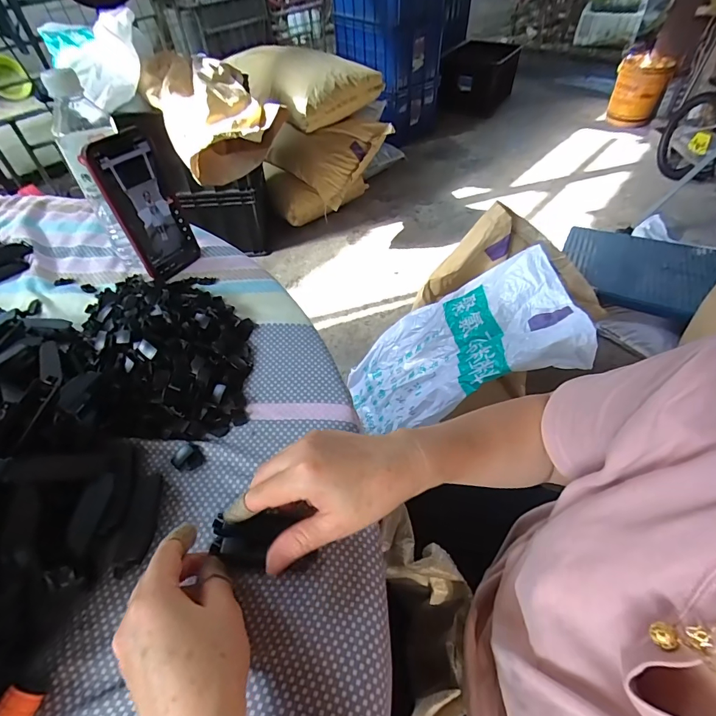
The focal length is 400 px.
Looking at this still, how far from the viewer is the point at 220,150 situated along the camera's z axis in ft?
4.79

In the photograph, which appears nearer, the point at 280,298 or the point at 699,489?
the point at 699,489

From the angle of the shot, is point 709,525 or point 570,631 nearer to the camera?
point 709,525

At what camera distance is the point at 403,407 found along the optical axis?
109.9 cm

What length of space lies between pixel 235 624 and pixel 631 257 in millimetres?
1744

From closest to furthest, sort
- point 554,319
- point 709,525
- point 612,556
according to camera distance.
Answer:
point 709,525 → point 612,556 → point 554,319

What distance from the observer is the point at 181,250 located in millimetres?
525

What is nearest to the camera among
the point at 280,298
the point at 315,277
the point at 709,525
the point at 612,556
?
the point at 709,525

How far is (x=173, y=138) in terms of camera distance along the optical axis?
142.1 centimetres

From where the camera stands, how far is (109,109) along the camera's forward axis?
146.0 cm

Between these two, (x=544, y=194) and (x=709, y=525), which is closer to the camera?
(x=709, y=525)

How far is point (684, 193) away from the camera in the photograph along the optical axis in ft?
6.81

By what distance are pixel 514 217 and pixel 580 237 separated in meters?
0.68

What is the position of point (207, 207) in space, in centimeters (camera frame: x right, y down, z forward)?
(-65.4, -65.7, 175.9)

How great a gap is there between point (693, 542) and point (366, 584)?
0.640 feet

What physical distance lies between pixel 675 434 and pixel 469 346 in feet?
2.59

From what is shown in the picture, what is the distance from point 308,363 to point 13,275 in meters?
0.43

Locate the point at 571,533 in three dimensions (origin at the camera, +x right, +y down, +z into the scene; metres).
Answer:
(0.134, 0.110, 0.253)

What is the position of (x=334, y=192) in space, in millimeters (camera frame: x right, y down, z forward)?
(-119, -836, 2041)

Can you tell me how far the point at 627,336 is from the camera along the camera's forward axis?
1412 mm

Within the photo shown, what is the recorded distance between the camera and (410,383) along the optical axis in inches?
43.73

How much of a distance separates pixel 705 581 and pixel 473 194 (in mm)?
2442

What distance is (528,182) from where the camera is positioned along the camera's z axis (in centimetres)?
243.6
